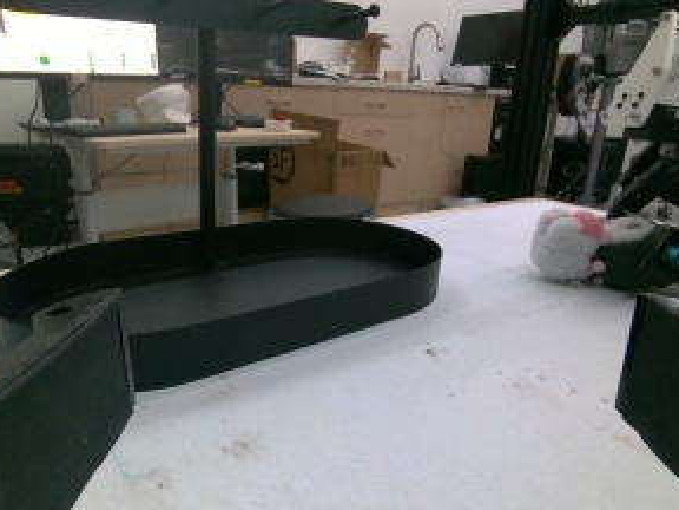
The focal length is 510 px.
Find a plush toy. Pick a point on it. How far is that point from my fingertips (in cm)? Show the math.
Where the fingertips would meet: pixel (370, 311), depth ≈ 11.2 cm
Plush toy: pixel (588, 249), depth ≈ 38.1 cm
Ahead = object depth − fingertip depth = 38.1 − 11.2 = 26.9 cm
Right of the fingertips ≈ 18.9 cm
Down from the fingertips ≈ -3.0 cm
Total distance = √(ahead² + right² + down²) = √(26.9² + 18.9² + (-3.0)²) = 33.0 cm
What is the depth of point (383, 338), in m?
0.30
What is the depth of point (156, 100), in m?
1.72
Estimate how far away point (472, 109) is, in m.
3.47
